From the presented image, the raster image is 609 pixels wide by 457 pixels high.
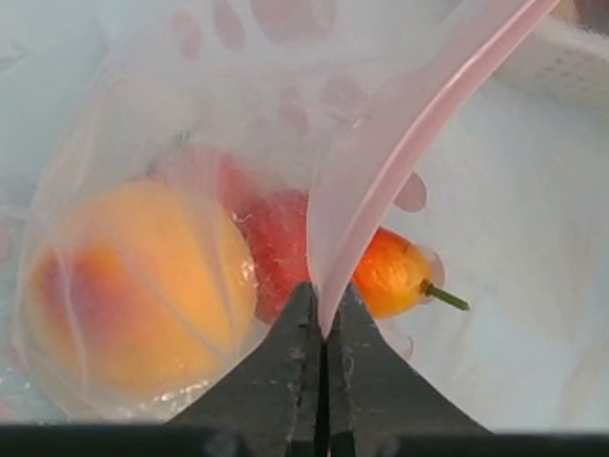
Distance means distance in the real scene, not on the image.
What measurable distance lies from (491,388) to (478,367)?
0.01 meters

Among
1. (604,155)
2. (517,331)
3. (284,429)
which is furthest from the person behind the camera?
(604,155)

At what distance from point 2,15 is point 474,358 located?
1.073 ft

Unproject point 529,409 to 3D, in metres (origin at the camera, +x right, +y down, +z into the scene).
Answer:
(0.121, 0.097, 0.397)

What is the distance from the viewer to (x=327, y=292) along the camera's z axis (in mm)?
128

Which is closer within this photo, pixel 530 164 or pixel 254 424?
pixel 254 424

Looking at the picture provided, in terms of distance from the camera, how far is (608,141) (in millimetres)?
467

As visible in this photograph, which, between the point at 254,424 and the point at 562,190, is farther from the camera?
the point at 562,190

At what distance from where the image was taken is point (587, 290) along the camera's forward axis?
1.406ft

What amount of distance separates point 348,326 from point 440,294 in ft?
0.97

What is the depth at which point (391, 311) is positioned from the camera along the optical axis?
390mm

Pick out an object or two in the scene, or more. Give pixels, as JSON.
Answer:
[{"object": "small red-orange fruit", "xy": [388, 269]}, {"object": "zip-top bag", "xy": [478, 0]}]

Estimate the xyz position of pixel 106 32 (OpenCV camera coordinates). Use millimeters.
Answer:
(-116, -115, 431)

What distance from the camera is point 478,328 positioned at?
0.41 metres

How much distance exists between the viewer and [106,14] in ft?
1.43

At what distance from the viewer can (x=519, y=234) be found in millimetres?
433

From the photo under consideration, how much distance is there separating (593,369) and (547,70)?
0.18 m

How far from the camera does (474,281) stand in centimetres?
41.8
